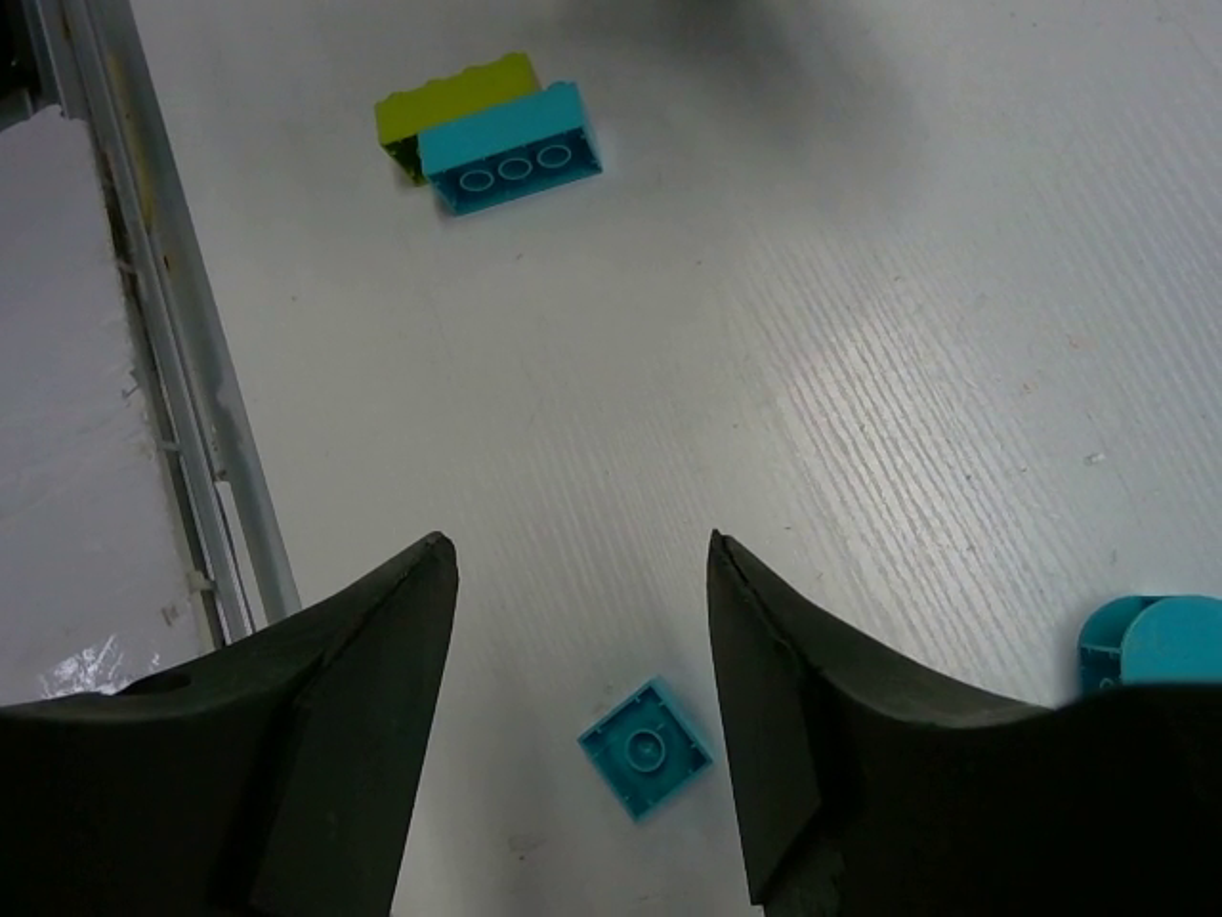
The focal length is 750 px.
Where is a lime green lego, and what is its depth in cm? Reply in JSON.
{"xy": [482, 86], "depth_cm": 28.2}
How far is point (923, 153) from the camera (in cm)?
27.2
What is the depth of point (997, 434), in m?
0.25
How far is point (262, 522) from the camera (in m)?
0.31
